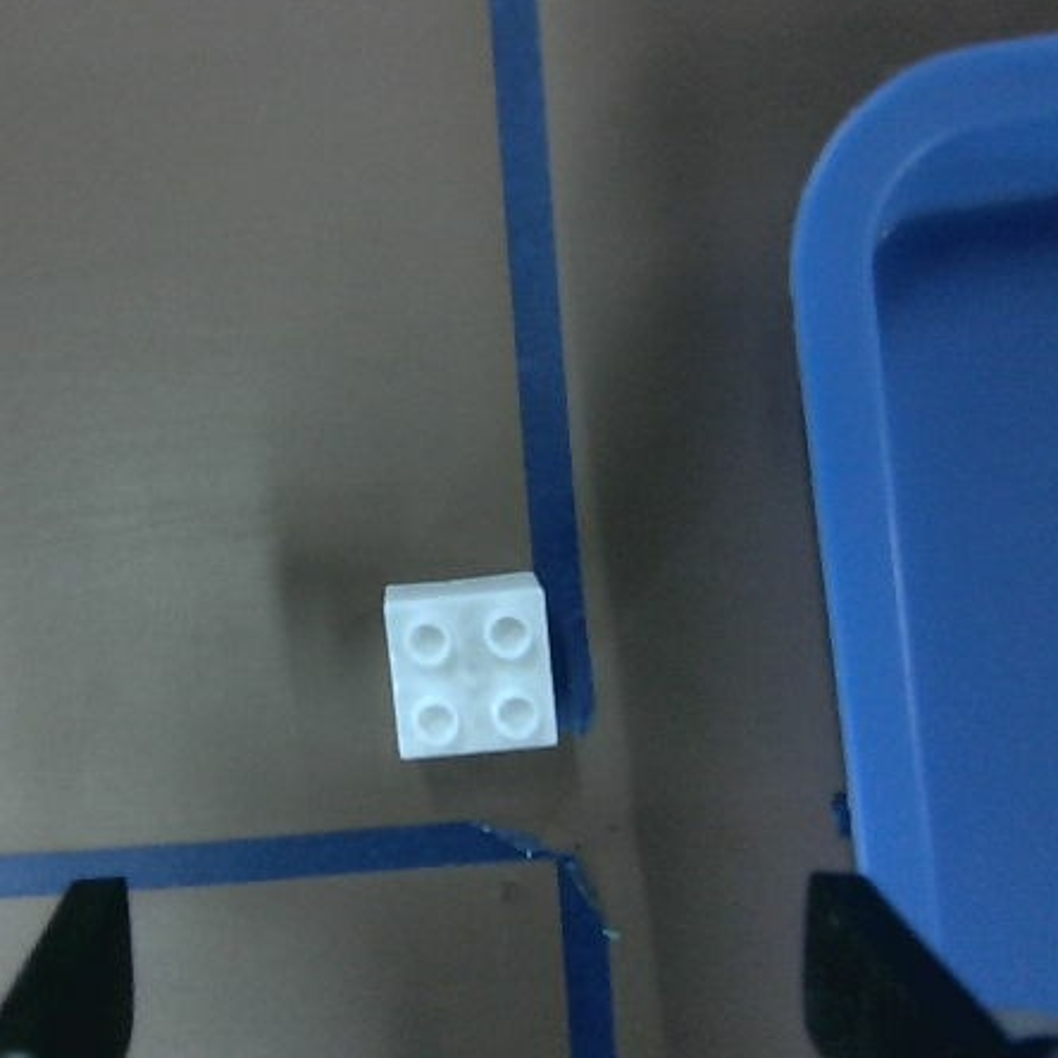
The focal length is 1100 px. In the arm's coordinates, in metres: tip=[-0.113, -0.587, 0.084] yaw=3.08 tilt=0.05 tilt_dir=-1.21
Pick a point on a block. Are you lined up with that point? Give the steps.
Block: at (468, 651)
Going straight down, the gripper lands at: (459, 760)
Offset right in the image ≈ 0.002 m
Offset up in the image ≈ 0.021 m
Image right, in the arm's axes = (cos(yaw), sin(yaw)) = (cos(3.08), sin(3.08)) = (-0.998, 0.062)
Image up, in the arm's axes = (-sin(yaw), cos(yaw)) = (-0.062, -0.998)
Move = offset right × image right + offset up × image up = 0.002 × (-0.998, 0.062) + 0.021 × (-0.062, -0.998) = (-0.003, -0.021) m
New position = tip + move = (-0.113, -0.587) + (-0.003, -0.021) = (-0.116, -0.608) m
Length of the move = √((-0.003)² + (-0.021)²) = 0.021 m
Lined up (within 0.02 m)? 0.021 ≥ 0.02, so no
